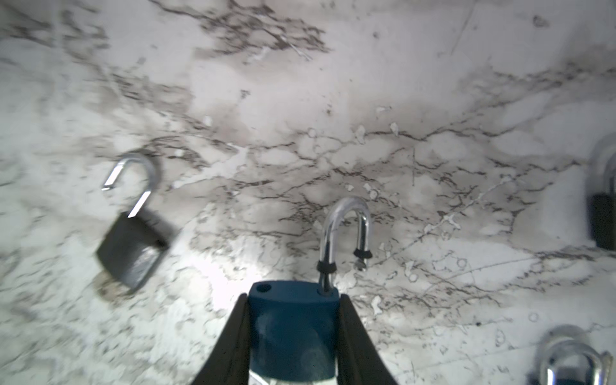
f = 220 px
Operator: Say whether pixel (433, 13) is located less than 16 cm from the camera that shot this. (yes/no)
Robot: yes
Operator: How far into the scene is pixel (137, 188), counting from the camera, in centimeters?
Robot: roughly 12.5 cm
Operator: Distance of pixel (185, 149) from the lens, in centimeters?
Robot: roughly 12.3 cm
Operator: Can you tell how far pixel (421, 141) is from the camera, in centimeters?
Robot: roughly 11.9 cm
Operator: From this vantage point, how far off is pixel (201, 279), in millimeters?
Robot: roughly 129 mm
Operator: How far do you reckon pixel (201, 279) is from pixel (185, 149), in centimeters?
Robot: roughly 7.3 cm
